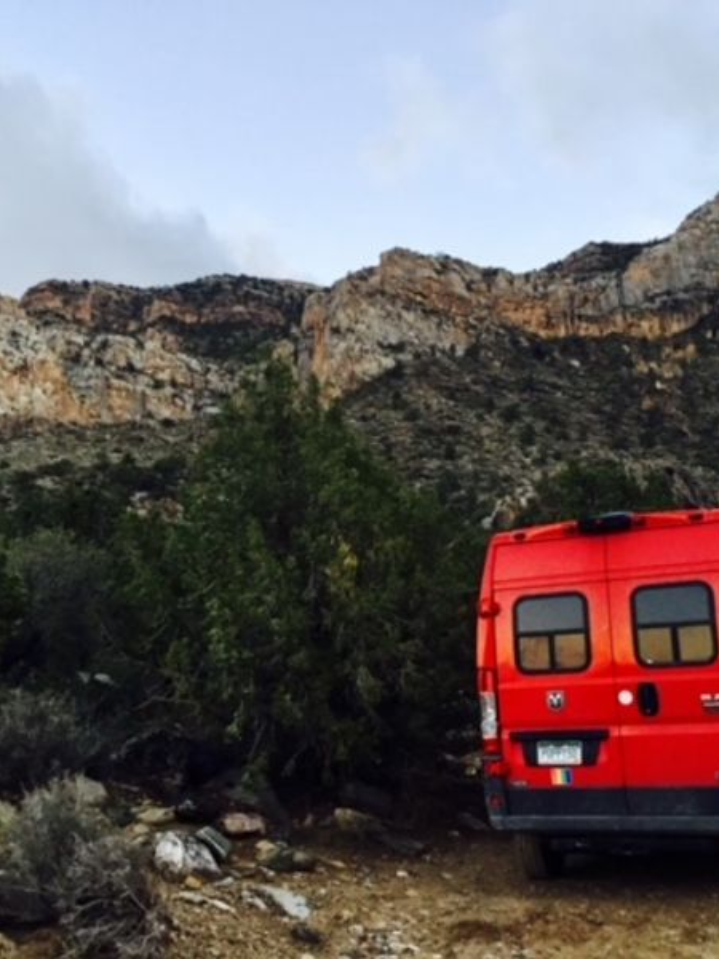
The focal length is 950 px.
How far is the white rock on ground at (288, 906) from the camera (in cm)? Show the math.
Endpoints: (257, 887), (312, 915)
True span ≈ 38.9 cm
Span in the image = √((312 - 257)² + (915 - 887)²) = 62 px
Distance = focal length × true span / span in the image = 950 × 38.9 / 62 = 596.0 cm
